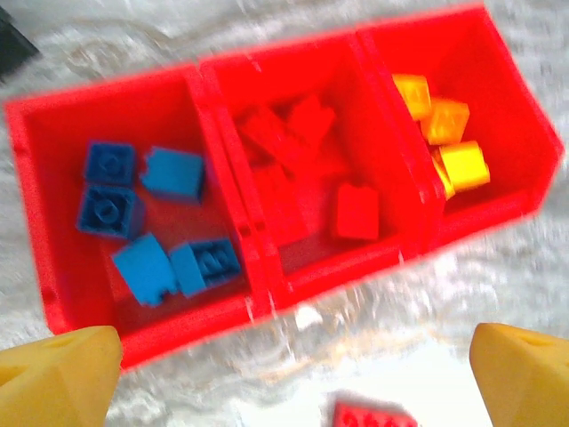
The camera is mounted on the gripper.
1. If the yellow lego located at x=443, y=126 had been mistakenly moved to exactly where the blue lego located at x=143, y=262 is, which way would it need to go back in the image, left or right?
right
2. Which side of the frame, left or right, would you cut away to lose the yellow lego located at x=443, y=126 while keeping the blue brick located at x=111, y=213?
right
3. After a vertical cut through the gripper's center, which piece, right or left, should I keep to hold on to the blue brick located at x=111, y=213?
left
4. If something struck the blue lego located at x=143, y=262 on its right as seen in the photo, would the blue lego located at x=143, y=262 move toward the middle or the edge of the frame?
the edge
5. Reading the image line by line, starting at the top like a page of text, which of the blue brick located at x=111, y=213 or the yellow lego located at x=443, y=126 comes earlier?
the yellow lego
